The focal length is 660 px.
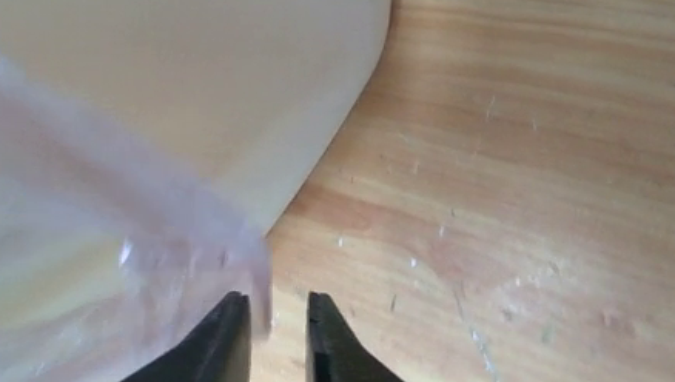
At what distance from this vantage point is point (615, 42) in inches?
6.72

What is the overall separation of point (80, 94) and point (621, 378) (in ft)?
0.517

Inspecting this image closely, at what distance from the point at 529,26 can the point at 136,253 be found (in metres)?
0.121

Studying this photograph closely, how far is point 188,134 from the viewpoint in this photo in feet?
0.542

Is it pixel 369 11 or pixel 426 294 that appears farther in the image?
pixel 426 294

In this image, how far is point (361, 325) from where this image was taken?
23.5cm

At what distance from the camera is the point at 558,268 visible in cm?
18.9

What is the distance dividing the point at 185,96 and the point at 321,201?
8.7 centimetres

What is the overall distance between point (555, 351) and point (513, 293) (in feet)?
0.066

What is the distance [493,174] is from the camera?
0.196m

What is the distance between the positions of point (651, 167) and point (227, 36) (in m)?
0.110

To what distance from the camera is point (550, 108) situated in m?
0.183

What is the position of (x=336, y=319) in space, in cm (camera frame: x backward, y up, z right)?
(-12.4, -2.4, 0.0)

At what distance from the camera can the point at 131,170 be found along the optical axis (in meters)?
0.158

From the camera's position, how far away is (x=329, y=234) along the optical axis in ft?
0.779

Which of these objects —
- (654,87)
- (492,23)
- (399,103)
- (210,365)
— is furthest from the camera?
(399,103)

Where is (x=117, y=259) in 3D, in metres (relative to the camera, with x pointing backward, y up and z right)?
(-0.169, -0.018, -0.057)

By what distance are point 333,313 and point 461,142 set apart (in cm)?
9.0

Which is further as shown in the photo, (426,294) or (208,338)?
(426,294)

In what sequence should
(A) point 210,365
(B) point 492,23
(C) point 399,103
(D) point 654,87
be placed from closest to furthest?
(A) point 210,365 → (D) point 654,87 → (B) point 492,23 → (C) point 399,103

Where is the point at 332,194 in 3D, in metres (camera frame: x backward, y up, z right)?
(-0.233, -0.002, -0.002)

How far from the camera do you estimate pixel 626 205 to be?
0.175 metres
